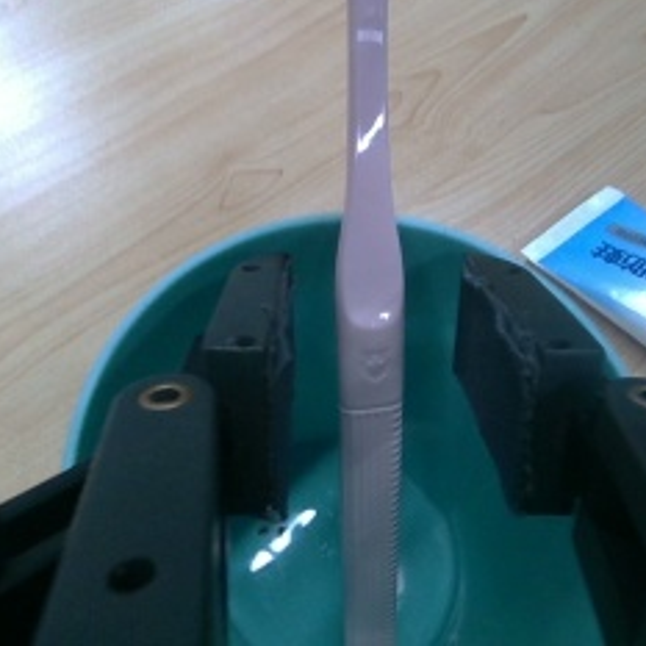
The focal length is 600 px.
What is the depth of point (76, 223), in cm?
22.7
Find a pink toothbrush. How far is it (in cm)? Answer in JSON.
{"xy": [370, 300], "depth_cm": 9.2}
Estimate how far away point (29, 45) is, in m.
0.277
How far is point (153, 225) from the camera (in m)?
0.229
